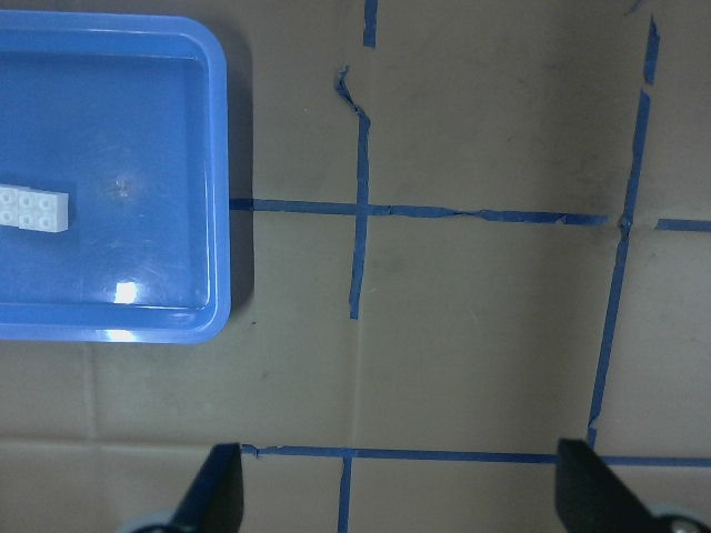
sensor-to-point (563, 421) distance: 504 mm
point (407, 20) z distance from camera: 422 mm
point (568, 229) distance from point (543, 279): 50 mm
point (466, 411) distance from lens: 500 mm
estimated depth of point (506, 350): 487 mm
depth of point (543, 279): 472 mm
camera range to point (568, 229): 463 mm
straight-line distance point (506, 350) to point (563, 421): 97 mm
